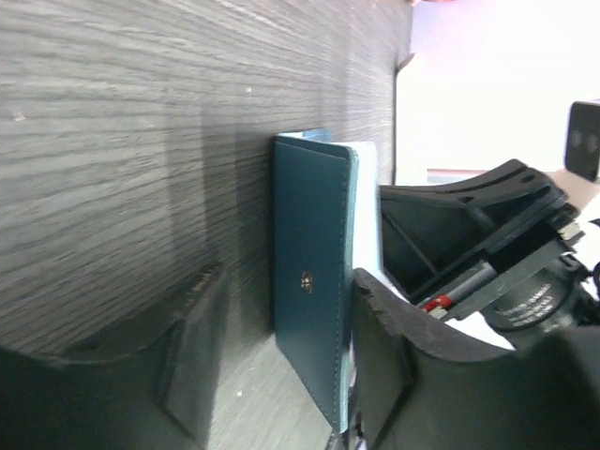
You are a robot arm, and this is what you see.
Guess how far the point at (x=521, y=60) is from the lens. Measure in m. 0.643 m
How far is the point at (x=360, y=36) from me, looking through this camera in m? 0.329 m
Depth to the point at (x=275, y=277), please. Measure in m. 0.199 m
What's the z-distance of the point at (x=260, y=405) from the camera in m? 0.206 m
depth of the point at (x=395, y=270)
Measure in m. 0.246 m
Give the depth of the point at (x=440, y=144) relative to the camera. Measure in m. 0.706 m
